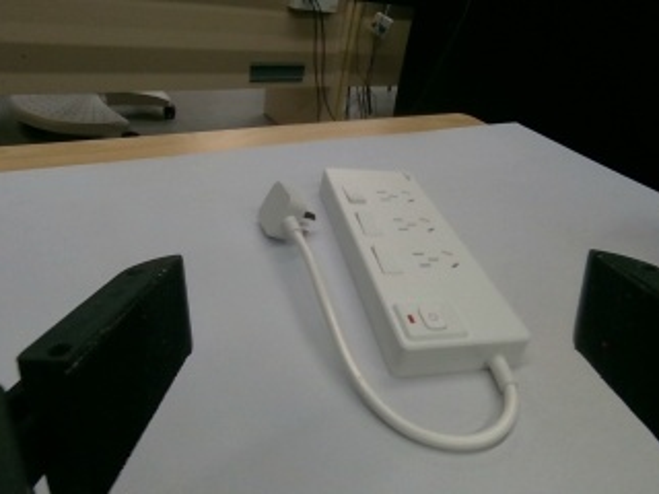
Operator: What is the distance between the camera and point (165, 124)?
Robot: Somewhere near 201.3cm.
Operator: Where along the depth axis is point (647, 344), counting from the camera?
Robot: It's 7.8cm away.
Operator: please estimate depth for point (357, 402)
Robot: Approximately 23.8cm.
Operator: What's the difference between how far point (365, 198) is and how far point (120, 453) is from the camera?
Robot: Roughly 29.8cm.
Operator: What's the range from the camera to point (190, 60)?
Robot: About 141.2cm.
